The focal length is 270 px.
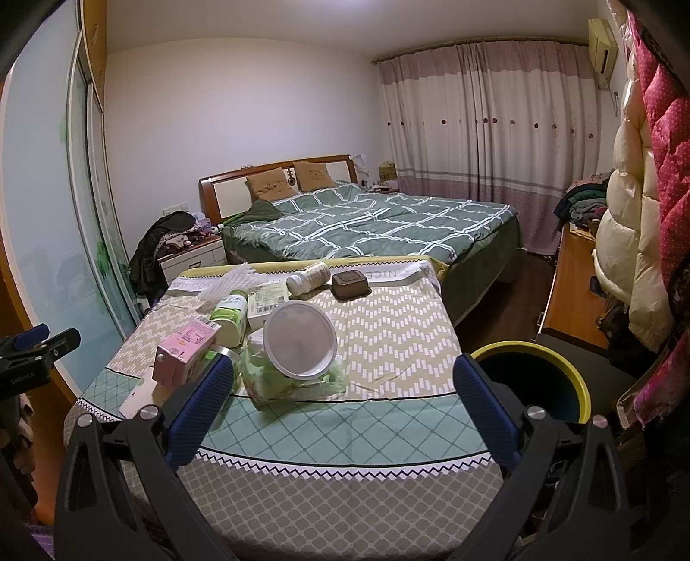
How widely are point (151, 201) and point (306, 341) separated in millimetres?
2492

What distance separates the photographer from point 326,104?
2790 mm

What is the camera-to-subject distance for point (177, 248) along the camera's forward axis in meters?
1.85

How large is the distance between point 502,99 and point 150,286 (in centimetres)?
396.4

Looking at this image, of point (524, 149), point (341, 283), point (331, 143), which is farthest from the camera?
point (331, 143)

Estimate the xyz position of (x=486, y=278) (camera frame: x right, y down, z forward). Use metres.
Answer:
(0.859, -0.026, 1.413)

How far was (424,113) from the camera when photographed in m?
2.81

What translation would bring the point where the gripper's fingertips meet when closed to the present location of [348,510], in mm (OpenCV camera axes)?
(4, 159, 37)

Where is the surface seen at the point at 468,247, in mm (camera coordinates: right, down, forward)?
(629, -181, 1212)

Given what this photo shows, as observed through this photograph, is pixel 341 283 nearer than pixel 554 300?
Yes

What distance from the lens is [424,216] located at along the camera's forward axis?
5.629 ft

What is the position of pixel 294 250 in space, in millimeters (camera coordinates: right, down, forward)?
(-246, -172, 1353)

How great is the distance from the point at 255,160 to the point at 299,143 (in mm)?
583

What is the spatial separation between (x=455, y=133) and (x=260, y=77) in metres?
2.37

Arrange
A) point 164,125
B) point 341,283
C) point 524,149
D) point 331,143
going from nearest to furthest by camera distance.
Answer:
1. point 341,283
2. point 164,125
3. point 524,149
4. point 331,143

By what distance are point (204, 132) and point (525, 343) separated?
9.321 feet

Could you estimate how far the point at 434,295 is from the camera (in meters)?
0.47

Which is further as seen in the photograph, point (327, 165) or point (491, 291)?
point (327, 165)

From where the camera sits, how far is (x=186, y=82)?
5.583ft

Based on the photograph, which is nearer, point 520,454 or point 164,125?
point 520,454

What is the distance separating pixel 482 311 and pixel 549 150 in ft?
6.54

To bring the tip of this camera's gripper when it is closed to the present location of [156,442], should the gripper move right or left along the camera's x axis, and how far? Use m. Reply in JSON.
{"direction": "left", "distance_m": 0.056}

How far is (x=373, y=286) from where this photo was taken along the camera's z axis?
533mm

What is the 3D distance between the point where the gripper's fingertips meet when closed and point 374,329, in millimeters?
283

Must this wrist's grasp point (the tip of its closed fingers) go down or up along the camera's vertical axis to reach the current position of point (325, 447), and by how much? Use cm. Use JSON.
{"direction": "down", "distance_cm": 12.9}

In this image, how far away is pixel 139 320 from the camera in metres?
1.49

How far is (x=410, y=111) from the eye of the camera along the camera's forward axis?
2.94 meters
